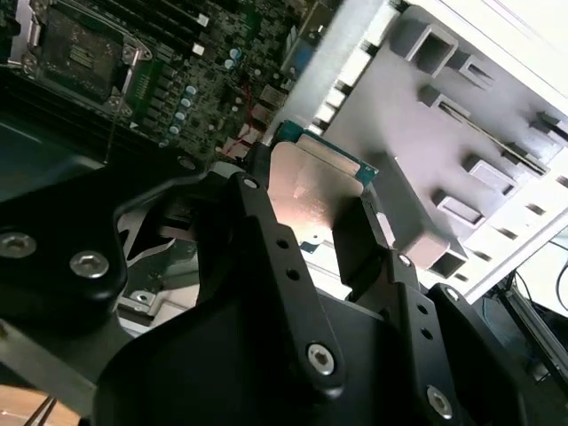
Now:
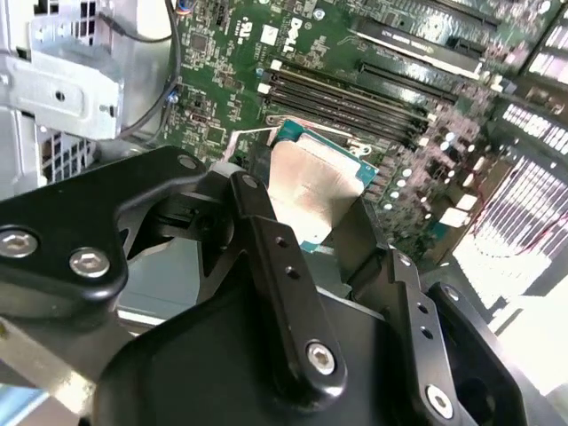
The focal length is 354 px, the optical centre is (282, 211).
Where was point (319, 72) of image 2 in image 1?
out of view
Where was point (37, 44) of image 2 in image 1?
out of view
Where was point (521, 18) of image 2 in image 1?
out of view
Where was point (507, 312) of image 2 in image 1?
hidden
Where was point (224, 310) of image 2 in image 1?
on the gripper
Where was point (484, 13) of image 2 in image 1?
out of view
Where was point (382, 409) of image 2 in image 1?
on the gripper
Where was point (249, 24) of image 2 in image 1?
out of view
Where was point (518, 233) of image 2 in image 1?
hidden
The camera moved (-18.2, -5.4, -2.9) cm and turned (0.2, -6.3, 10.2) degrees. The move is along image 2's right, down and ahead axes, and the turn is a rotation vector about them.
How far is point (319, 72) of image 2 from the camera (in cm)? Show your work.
Match in image 1: out of view, so can't triangulate
Estimated depth ≈ 29.6 cm
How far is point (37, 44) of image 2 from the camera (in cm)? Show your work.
Match in image 1: out of view, so can't triangulate
Estimated depth ≈ 21.8 cm
